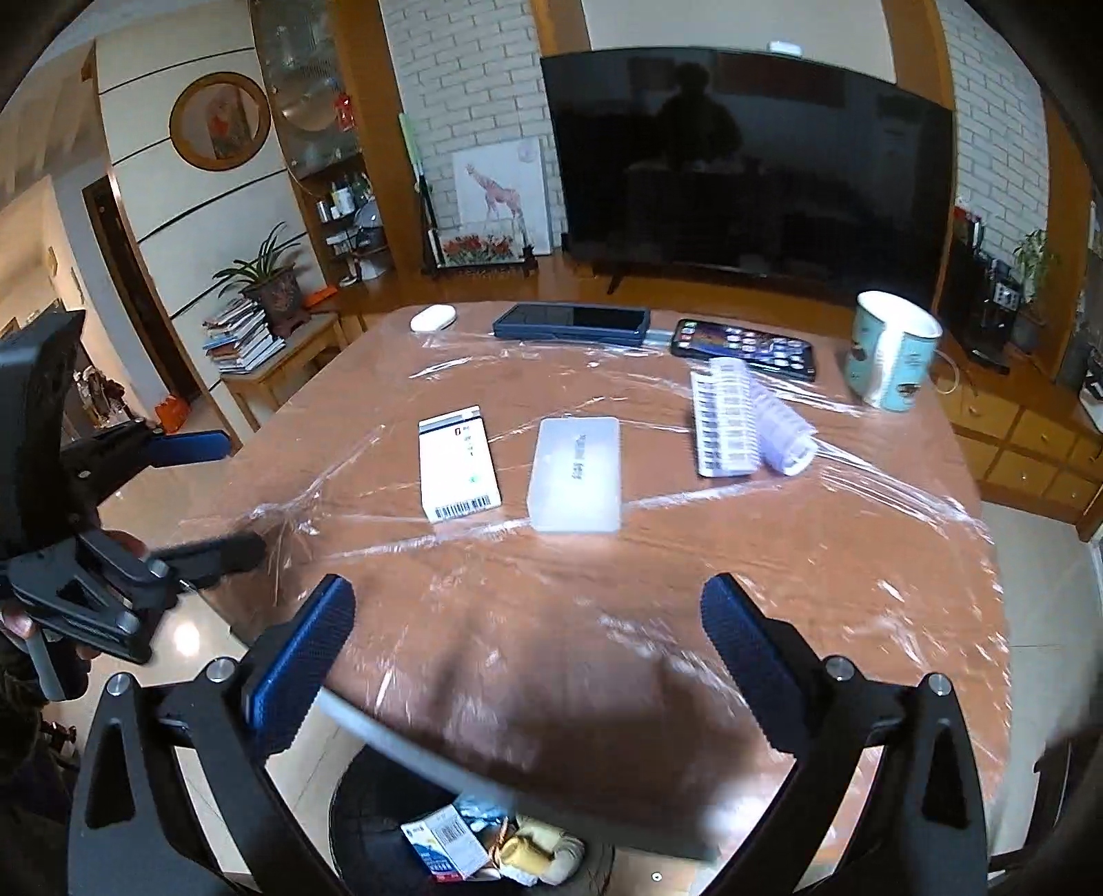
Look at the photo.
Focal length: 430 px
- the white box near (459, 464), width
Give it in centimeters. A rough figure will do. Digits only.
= 5
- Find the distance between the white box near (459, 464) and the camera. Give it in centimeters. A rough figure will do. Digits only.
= 29
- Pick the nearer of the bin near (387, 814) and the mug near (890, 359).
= mug
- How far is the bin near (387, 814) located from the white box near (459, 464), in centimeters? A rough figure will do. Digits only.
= 35
